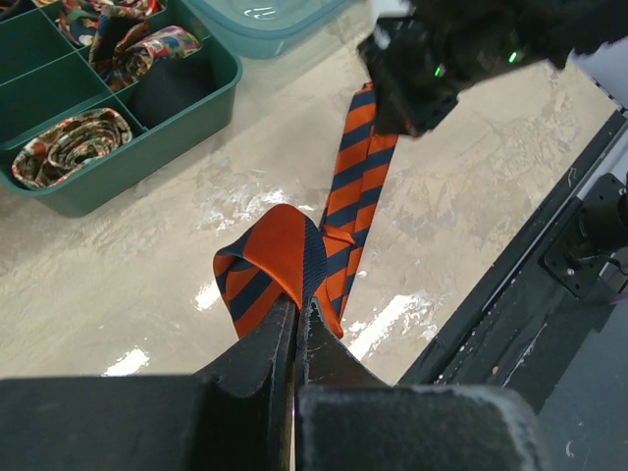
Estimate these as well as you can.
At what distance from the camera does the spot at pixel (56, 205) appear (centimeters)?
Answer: about 34.4 centimeters
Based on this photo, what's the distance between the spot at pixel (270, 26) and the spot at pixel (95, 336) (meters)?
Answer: about 0.428 meters
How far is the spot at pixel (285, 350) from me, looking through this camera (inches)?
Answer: about 3.5 inches
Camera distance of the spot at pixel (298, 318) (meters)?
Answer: about 0.116 meters
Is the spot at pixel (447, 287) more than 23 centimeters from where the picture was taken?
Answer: yes
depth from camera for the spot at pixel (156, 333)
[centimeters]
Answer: about 37.1 centimeters
